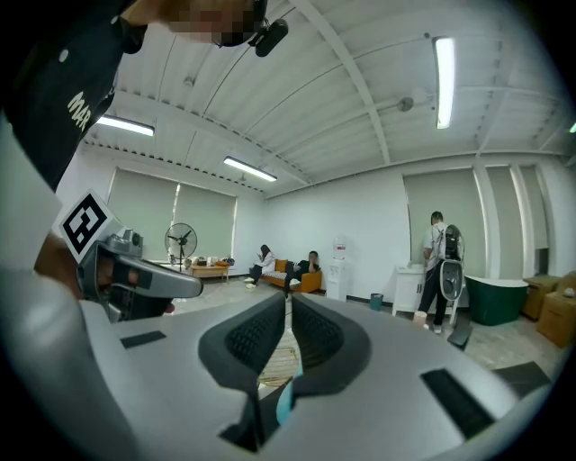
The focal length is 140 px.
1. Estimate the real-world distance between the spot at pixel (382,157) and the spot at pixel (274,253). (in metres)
About 3.51 metres
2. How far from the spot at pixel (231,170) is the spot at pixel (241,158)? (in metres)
About 0.66 metres
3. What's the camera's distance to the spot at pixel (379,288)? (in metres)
About 2.04 metres
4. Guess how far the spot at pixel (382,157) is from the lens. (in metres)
About 2.03 metres
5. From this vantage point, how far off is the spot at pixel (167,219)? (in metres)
About 2.61 metres
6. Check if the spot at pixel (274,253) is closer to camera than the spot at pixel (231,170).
Nope
